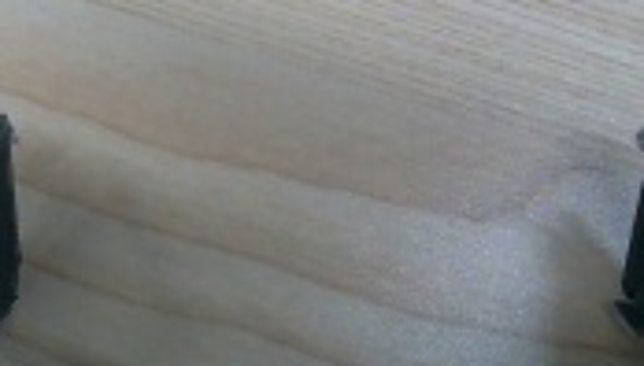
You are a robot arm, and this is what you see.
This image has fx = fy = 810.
So how far away from us is the spot at (634,35) in this picture? I need it in inches. A rough figure will do. Format: JSON
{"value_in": 5}
So how far away from us is the spot at (253,49) in this picture? I need it in inches. A rough figure will do. Format: JSON
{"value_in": 5}
So how far away from us is the spot at (479,142) in this picture? I need it in inches. A rough figure will do. Format: JSON
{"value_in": 5}
So how far away from us is the spot at (427,49) in this picture? I need it in inches. A rough figure will do. Format: JSON
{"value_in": 5}
So how far away from us is the spot at (109,53) in this picture? I need it in inches. A rough figure will do. Format: JSON
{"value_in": 5}
So how far away from us is the spot at (297,171) in this picture? I need it in inches. A rough figure will do. Format: JSON
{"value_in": 4}
Give the depth of the spot at (79,219) relative to the camera. I need it in inches. A rough figure will do. Format: JSON
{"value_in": 4}
